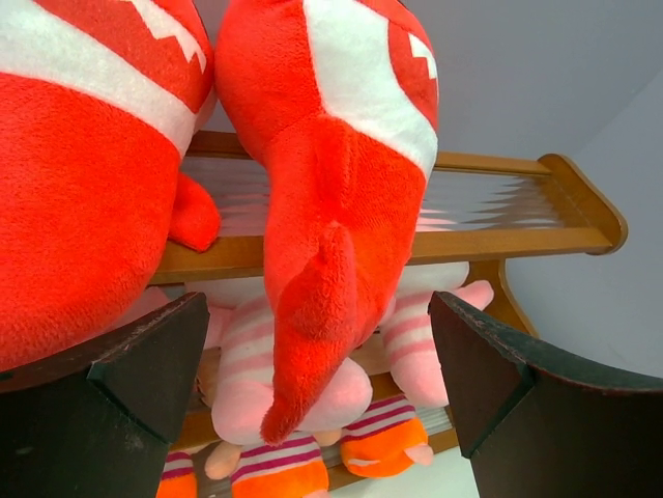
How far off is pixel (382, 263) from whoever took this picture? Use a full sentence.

In this image, the depth of pixel (382, 263) is roughly 15.5 cm.

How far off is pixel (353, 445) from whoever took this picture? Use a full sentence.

In this image, the depth of pixel (353, 445) is roughly 37.8 cm.

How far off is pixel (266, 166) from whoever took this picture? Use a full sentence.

In this image, the depth of pixel (266, 166) is roughly 18.4 cm.

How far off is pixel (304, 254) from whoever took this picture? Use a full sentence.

In this image, the depth of pixel (304, 254) is roughly 14.3 cm.

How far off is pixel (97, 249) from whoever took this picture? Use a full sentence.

In this image, the depth of pixel (97, 249) is roughly 12.2 cm.

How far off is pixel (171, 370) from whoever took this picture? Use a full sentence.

In this image, the depth of pixel (171, 370) is roughly 11.8 cm.

